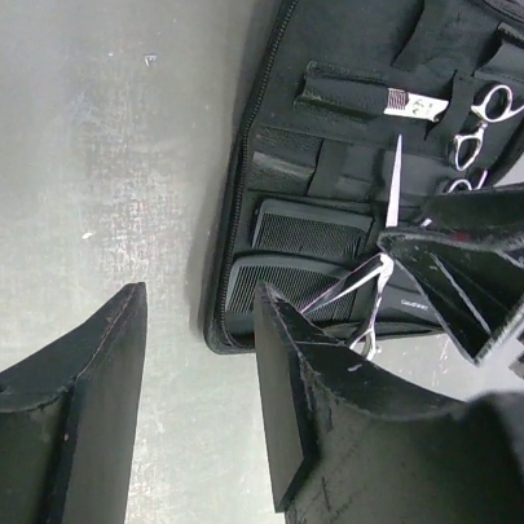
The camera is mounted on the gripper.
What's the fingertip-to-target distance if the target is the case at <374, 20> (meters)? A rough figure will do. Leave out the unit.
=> 0.18
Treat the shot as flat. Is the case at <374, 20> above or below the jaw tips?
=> above
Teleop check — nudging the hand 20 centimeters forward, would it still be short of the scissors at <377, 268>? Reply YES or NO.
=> NO
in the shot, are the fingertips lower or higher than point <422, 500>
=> higher
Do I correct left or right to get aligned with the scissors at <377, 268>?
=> right
